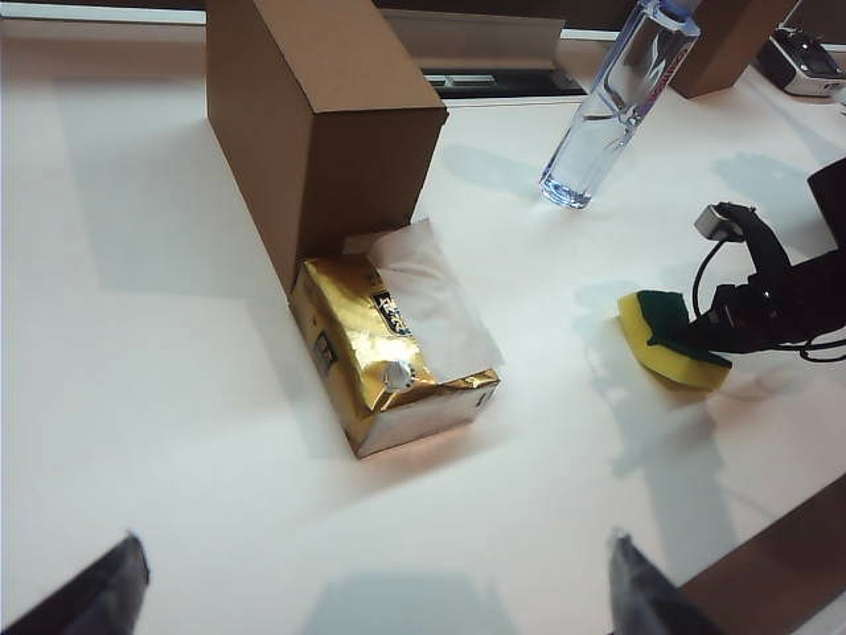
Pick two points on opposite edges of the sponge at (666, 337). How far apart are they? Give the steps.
Actual size ≈ 10.4 cm
Endpoints: (634, 293), (705, 389)
Size in pixels = √((705 - 634)² + (389 - 293)²) = 119 px
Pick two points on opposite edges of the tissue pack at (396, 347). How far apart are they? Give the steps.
Actual size ≈ 14.0 cm
Endpoints: (355, 255), (434, 432)
Size in pixels = √((434 - 355)² + (432 - 255)²) = 194 px
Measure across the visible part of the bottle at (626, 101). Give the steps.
Actual size ≈ 5.9 cm
Endpoints: (593, 81), (645, 113)
Size in pixels = √((645 - 593)² + (113 - 81)²) = 61 px
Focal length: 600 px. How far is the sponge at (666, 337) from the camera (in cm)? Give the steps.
Distance = focal length · actual size / size in pixels = 600 · 10.4 / 119 = 52.4 cm
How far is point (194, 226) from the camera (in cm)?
49.0
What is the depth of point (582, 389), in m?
0.506
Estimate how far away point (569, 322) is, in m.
0.553
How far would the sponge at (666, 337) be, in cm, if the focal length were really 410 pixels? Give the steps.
Distance = focal length · actual size / size in pixels = 410 · 10.4 / 119 = 35.8 cm
